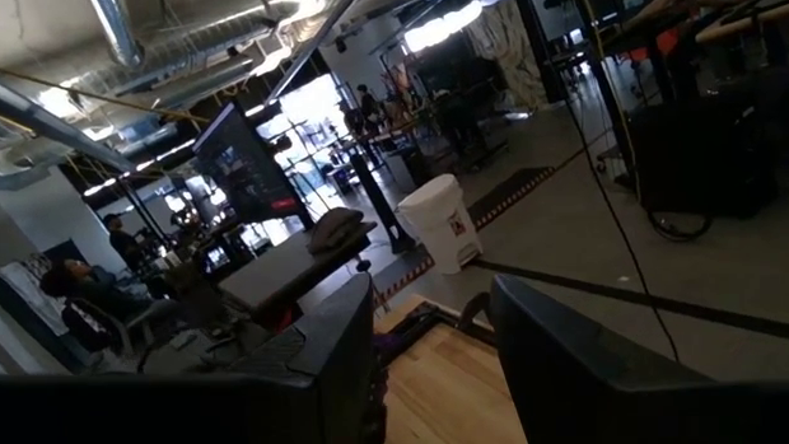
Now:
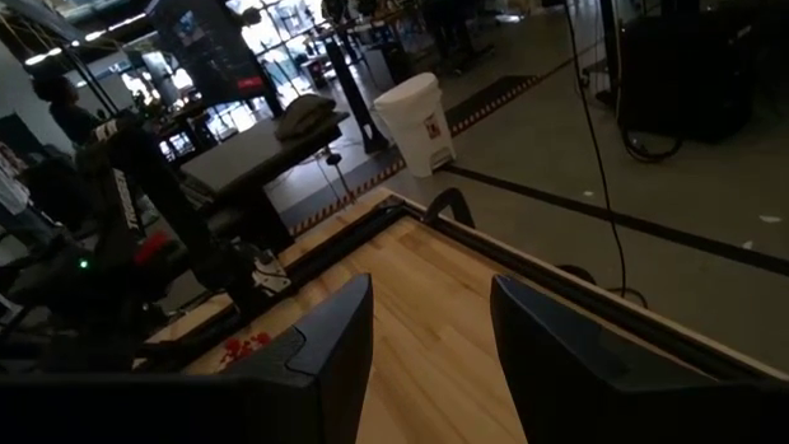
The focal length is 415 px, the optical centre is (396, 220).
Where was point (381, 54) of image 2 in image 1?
[401, 159]
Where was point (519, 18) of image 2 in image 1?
[528, 115]
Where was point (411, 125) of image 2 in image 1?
[436, 224]
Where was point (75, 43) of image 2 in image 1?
[127, 174]
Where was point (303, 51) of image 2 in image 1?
[328, 161]
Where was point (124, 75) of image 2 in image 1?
[167, 197]
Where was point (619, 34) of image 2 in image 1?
[626, 124]
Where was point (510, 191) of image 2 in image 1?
[542, 281]
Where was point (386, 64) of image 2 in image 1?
[406, 167]
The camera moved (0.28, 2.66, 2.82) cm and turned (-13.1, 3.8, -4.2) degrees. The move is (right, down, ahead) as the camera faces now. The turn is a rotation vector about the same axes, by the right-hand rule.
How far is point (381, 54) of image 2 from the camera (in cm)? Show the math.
Match in image 1: (401, 159)
Lens distortion: small
Without the rotation = (401, 159) rotated by (13.1, -3.8, 4.2) degrees = (381, 56)
Parallax in y = 56 − 54 = 2 px, too small to triangulate
Depth ≈ 477.5 cm
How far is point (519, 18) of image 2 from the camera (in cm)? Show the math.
Match in image 1: (528, 115)
Lens distortion: small
Without the rotation = (528, 115) rotated by (13.1, -3.8, 4.2) degrees = (520, 19)
Parallax in x = 520 − 519 = 1 px, too small to triangulate
Depth ≈ 537.9 cm
